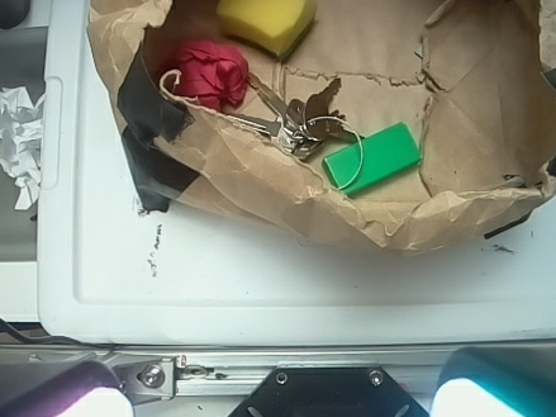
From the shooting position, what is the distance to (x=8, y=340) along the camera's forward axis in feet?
0.957

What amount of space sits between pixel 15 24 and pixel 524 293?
1.438 feet

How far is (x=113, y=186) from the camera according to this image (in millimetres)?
295

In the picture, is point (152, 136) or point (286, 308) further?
point (286, 308)

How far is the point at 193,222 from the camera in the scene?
29.0 centimetres

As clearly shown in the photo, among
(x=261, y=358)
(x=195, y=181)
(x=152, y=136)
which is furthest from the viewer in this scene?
(x=261, y=358)

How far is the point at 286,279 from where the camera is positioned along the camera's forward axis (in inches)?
11.14

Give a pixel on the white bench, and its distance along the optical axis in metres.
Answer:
(326,283), 0.282 metres

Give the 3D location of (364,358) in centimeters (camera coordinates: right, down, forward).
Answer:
(5.8, 10.0, 27.5)

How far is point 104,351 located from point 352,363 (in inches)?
6.80

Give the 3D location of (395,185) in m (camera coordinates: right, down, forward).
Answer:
(0.081, -0.016, 0.291)

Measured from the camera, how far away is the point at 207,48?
0.872 feet

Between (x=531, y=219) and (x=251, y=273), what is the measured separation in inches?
7.79

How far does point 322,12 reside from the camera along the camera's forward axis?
0.312m

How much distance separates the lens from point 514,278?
28.2cm

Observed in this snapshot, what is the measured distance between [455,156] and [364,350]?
0.487ft

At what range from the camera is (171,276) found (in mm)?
285

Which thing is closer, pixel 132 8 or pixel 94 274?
pixel 132 8
